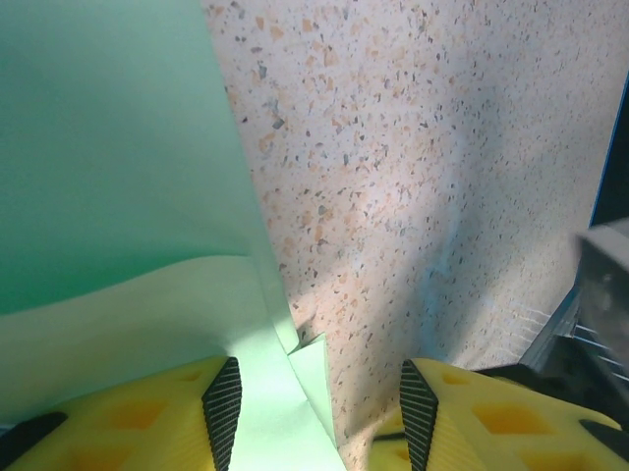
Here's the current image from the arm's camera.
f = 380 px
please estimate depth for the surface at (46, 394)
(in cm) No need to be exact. ~7 cm
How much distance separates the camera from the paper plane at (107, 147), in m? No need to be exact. ~0.06 m
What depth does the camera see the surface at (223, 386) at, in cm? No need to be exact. ~8 cm
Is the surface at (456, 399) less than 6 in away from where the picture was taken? Yes
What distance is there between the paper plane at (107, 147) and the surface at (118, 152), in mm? ~2 mm
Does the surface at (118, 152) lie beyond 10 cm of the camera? No
